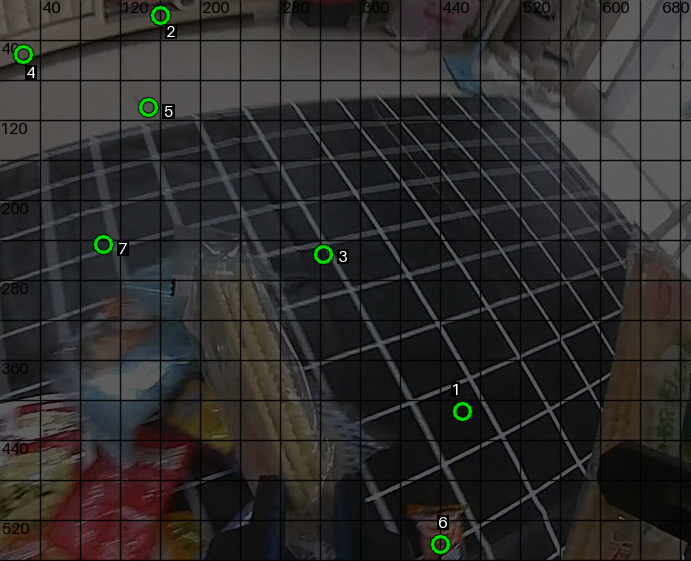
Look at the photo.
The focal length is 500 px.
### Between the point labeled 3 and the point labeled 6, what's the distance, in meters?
approx. 0.226 m

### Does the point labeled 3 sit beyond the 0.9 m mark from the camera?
no

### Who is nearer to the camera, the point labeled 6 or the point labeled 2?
the point labeled 6

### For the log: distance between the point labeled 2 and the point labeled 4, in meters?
approx. 0.448 m

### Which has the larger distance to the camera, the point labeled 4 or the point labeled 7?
the point labeled 4

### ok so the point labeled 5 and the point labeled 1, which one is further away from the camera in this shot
the point labeled 5

